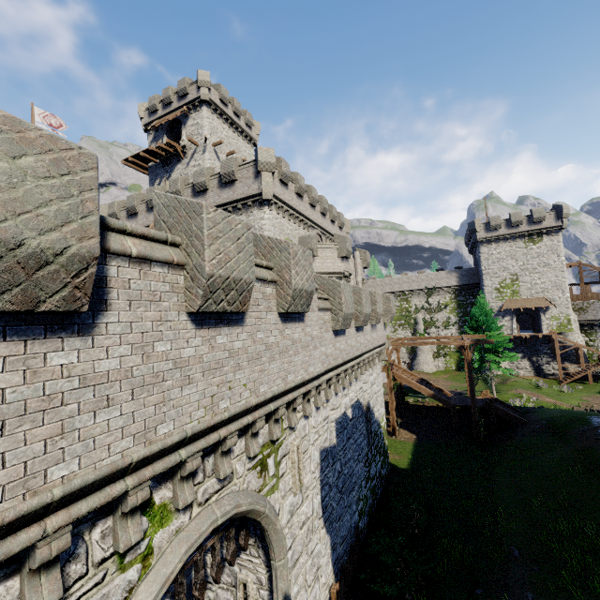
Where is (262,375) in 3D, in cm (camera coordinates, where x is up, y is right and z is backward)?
(-171, -86, -681)

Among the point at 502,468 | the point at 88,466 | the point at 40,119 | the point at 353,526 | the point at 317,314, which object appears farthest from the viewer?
the point at 40,119

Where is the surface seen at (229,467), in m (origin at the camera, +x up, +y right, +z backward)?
(-3.36, -1.42, -6.03)

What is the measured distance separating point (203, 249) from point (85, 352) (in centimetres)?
216

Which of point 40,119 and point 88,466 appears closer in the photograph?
point 88,466

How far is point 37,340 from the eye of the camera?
3.17 m

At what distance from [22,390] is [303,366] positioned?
6.47m

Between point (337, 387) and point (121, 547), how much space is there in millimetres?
8995

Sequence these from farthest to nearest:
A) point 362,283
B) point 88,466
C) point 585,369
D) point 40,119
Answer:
point 40,119 > point 585,369 > point 362,283 > point 88,466

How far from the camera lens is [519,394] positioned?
32031 mm

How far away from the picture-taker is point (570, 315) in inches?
1575

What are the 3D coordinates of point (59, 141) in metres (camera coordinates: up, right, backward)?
(1.62, -2.46, -3.07)

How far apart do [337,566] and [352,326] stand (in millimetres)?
8956

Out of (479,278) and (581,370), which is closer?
(581,370)

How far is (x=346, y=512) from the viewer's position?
12188mm

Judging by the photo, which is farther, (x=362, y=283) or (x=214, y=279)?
(x=362, y=283)

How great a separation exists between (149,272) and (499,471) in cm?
2223

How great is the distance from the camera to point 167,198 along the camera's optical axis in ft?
17.3

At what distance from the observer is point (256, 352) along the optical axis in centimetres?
670

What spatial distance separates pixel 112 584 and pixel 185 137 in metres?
40.3

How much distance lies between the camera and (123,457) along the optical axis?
12.7ft

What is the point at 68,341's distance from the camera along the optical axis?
3.43 metres

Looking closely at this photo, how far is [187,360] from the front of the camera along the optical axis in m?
4.95
